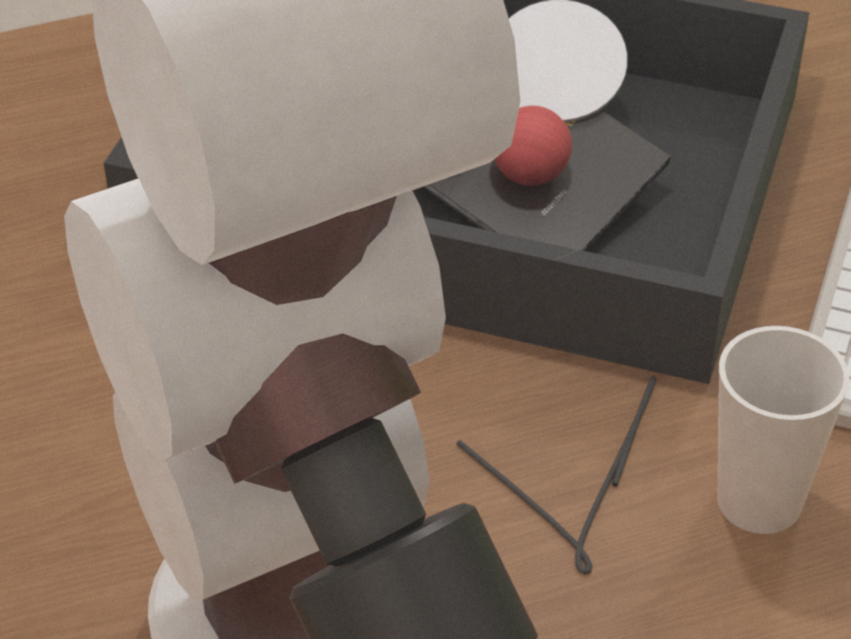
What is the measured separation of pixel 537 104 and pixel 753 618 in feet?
1.328

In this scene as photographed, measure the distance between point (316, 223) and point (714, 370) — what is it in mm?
537

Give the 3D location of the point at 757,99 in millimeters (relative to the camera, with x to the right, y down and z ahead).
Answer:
(239, -158, 1361)

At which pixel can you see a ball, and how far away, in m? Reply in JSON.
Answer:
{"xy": [536, 147], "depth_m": 1.210}

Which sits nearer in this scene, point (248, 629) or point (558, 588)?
point (248, 629)

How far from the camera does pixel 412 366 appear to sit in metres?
1.176

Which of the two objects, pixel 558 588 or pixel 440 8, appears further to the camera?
pixel 558 588

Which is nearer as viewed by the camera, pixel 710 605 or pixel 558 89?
pixel 710 605

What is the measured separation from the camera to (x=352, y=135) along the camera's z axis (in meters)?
0.645

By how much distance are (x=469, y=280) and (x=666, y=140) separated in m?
0.236

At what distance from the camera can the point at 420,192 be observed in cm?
128.9

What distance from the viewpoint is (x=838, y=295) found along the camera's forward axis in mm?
1196

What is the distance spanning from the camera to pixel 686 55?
1.356m

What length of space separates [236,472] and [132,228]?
0.107 metres

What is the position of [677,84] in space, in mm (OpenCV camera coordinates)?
(184, -171, 1374)

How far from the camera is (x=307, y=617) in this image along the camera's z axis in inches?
29.25

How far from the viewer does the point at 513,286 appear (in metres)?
1.161

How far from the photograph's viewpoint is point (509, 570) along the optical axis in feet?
3.488
